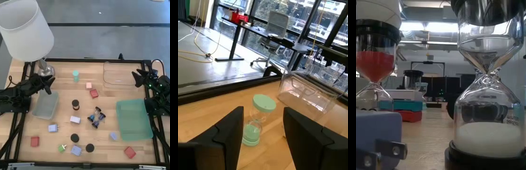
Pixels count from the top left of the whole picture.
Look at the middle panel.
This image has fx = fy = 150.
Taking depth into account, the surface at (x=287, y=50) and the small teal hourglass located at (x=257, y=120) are 3.20 m apart.
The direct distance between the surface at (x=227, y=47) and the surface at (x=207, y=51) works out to 0.74 m.
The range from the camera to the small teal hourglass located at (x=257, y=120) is 0.29 m.
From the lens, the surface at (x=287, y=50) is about 3.34 m away.
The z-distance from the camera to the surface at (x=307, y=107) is 0.47 m.
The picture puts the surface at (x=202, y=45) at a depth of 3.31 m.
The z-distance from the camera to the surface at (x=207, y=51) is 3.09 m.
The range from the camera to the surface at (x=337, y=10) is 2.94 m.
